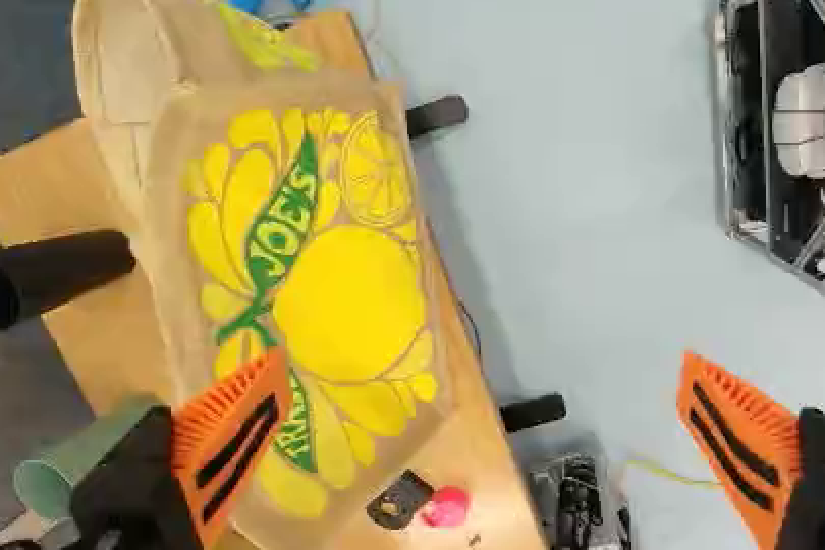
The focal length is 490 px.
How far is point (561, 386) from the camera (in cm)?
143.5
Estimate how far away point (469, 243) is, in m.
1.360
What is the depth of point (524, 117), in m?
1.252
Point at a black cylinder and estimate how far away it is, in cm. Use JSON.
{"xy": [19, 280], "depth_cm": 51.0}
